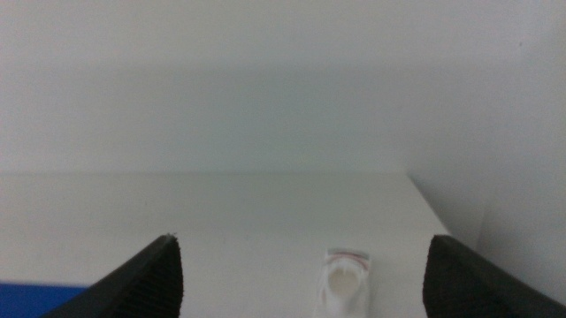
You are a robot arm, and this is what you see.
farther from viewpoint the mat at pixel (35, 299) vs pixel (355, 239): Pixel (355, 239)
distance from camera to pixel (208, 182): 63.4 cm
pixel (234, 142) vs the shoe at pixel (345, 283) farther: Pixel (234, 142)
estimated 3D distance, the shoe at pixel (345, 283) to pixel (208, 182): 33.0 cm
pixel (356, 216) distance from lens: 52.5 cm
